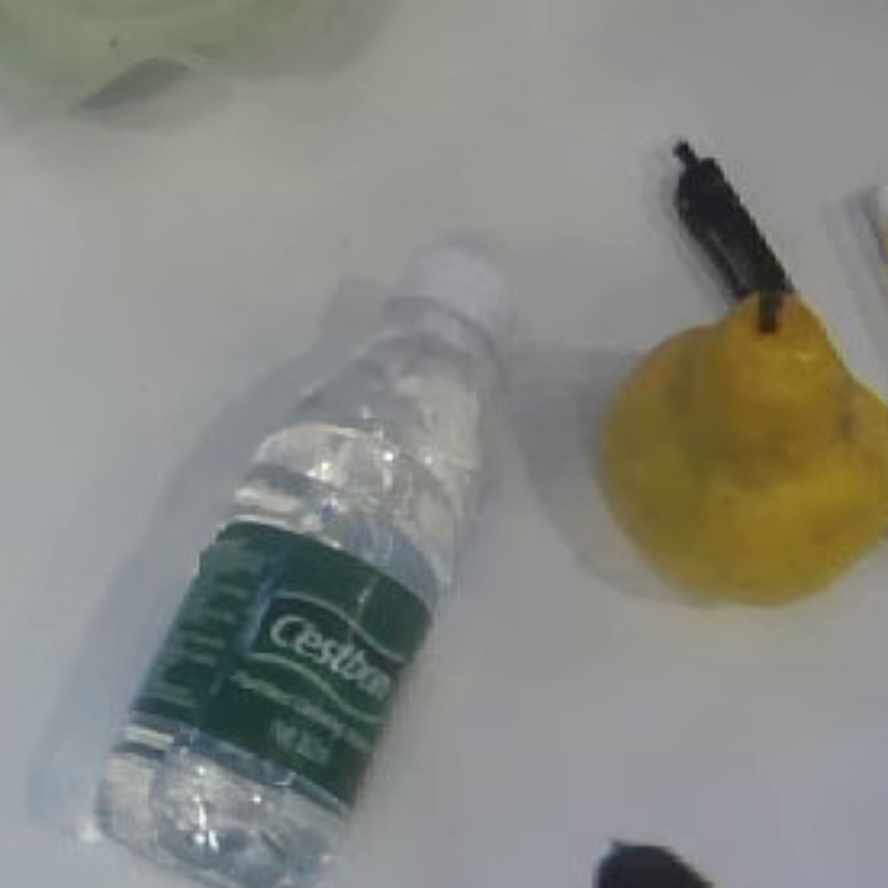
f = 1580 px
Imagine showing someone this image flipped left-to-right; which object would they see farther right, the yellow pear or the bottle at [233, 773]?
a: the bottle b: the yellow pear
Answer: a
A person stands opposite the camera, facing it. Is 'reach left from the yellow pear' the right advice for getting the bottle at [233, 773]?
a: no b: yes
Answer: a
